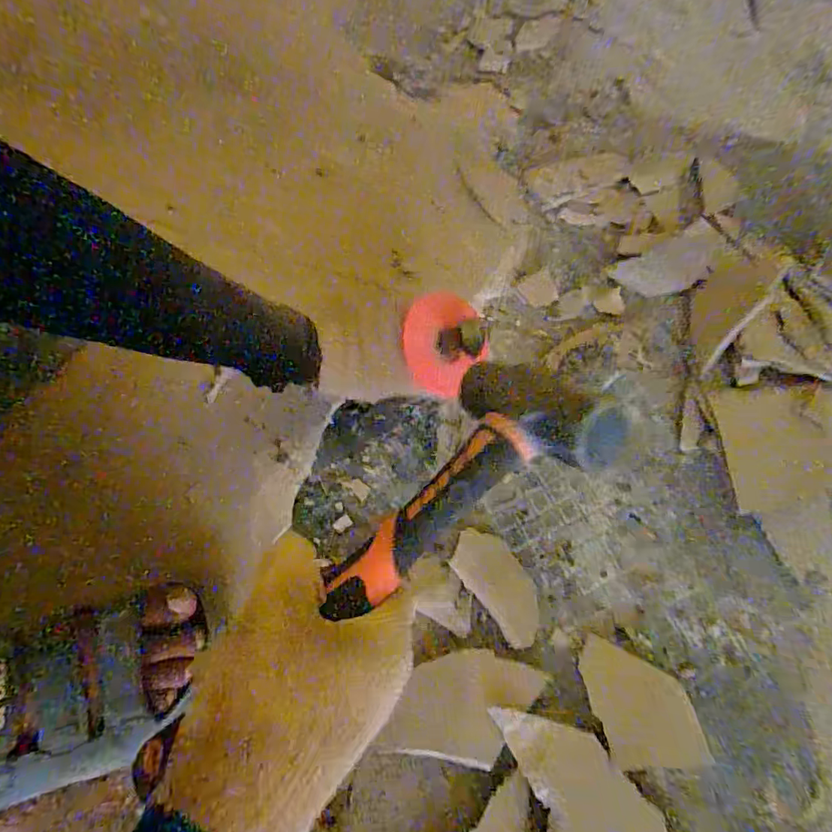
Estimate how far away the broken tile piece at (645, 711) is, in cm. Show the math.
Edge pixels: (594, 635), (654, 768)
Physical size: about 11.1 cm
Size in the image = sqrt((654 - 594)^2 + (768 - 635)^2) = 146 px
Focal length: about 510 px
Distance from the camera = focal length * physical size / size in the image = 510 * 11.1 / 146 = 38.8 cm
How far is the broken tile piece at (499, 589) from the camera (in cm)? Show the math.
Edge pixels: (460, 532), (536, 635)
Physical size: about 10.6 cm
Size in the image = sqrt((536 - 460)^2 + (635 - 532)^2) = 128 px
Distance from the camera = focal length * physical size / size in the image = 510 * 10.6 / 128 = 42.2 cm
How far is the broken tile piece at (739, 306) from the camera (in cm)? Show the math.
Edge pixels: (785, 264), (695, 367)
Physical size: about 12.9 cm
Size in the image = sqrt((785 - 695)^2 + (367 - 264)^2) = 137 px
Distance from the camera = focal length * physical size / size in the image = 510 * 12.9 / 137 = 48.0 cm
